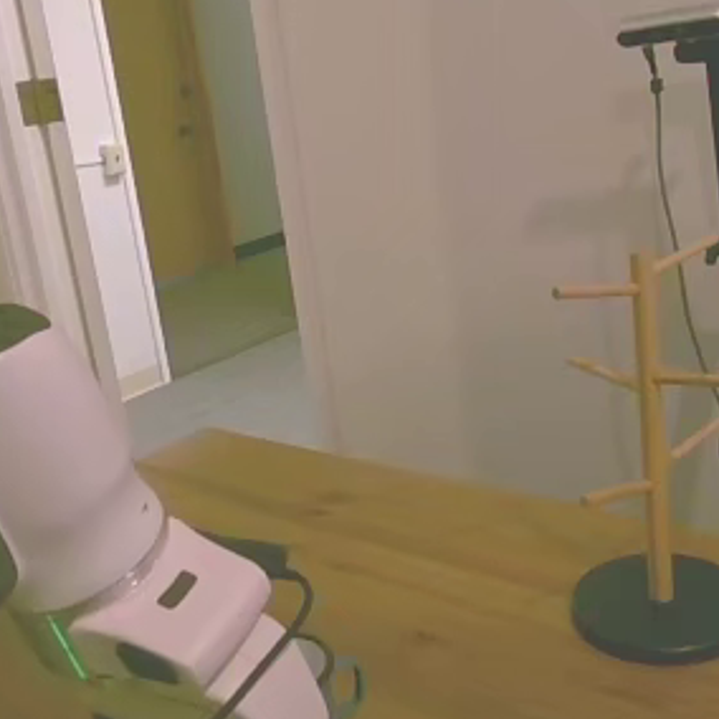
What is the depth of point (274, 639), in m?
0.478
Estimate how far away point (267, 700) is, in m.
0.465
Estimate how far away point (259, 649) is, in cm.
47.1
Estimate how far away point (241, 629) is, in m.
0.462
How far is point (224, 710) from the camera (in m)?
0.482
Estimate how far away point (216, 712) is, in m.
0.485
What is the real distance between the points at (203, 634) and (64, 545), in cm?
7.5
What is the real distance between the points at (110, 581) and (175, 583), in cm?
3.1
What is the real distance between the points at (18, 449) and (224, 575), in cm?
11.8
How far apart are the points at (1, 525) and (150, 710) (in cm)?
16.0
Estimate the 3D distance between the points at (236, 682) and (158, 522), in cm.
8.4
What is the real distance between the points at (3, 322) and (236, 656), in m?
0.188
